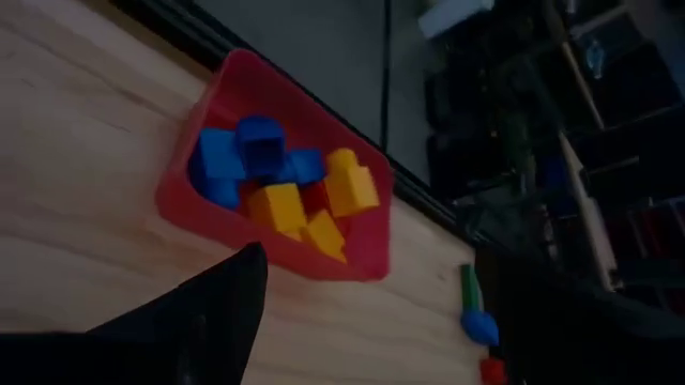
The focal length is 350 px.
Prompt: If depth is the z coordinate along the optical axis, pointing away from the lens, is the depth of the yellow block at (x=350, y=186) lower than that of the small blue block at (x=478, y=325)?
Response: yes

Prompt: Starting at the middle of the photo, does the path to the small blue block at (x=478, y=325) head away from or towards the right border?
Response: towards

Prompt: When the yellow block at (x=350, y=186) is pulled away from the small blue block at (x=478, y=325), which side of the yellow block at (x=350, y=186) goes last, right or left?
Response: right

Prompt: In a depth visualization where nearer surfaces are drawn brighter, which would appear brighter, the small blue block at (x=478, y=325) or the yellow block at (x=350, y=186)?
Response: the yellow block

